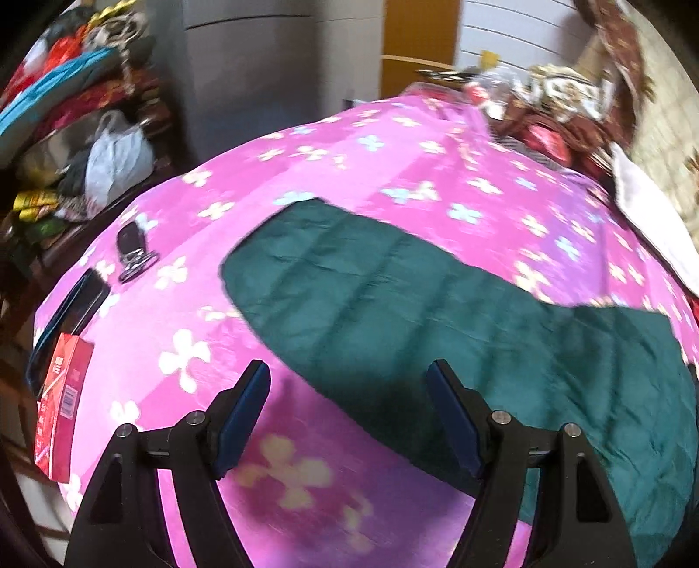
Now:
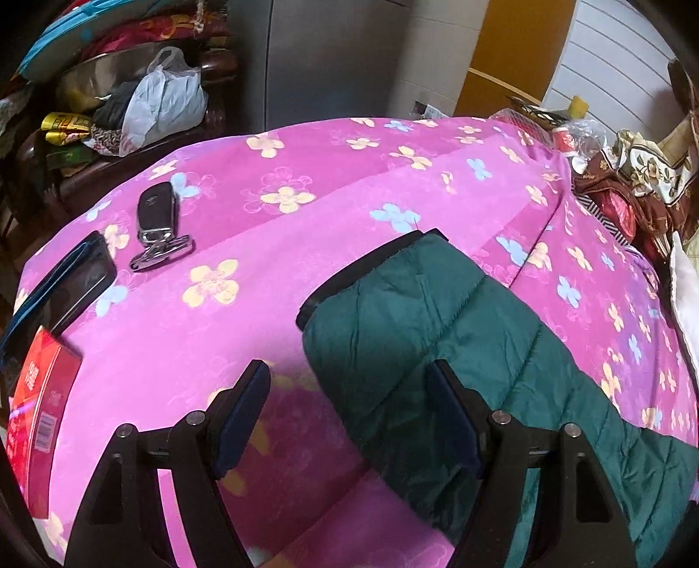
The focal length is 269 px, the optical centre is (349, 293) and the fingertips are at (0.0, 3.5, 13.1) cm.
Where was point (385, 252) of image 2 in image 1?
[269, 221]
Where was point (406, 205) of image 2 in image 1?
[302, 189]
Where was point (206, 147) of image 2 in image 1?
[156, 190]
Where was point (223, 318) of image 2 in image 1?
[181, 290]
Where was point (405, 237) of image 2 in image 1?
[285, 209]
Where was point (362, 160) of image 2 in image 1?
[269, 166]
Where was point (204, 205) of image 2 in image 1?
[161, 230]
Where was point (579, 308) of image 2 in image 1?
[479, 223]
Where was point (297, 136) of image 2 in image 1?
[221, 164]
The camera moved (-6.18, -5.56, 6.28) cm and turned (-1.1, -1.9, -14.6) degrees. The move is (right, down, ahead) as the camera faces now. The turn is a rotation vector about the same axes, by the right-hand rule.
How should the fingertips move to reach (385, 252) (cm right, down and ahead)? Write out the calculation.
Match in image 1: (269, 221)
Lens distortion: too large to triangulate
Depth by eye ≈ 14.9 cm
Right of the camera = (x − centre x) × depth / focal length = (385 − 349) × 14.9 / 269 = 2.0 cm
Down from the camera = (y − centre y) × depth / focal length = (252 − 293) × 14.9 / 269 = -2.3 cm
Offset = (right, down, depth) − fingertips = (2.0, -2.3, 14.9) − (0.0, 3.5, 13.1) = (2.0, -5.8, 1.8) cm
Between the fingers? no
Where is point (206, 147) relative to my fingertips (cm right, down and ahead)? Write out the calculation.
Match in image 1: (156, 190)
Lens distortion: too large to triangulate
Depth by eye ≈ 23.1 cm
Right of the camera ≈ -15.6 cm
Down from the camera ≈ -15.9 cm
Offset = (right, down, depth) − fingertips = (-15.6, -15.9, 23.1) − (0.0, 3.5, 13.1) = (-15.6, -19.4, 10.0) cm
Between the fingers? no
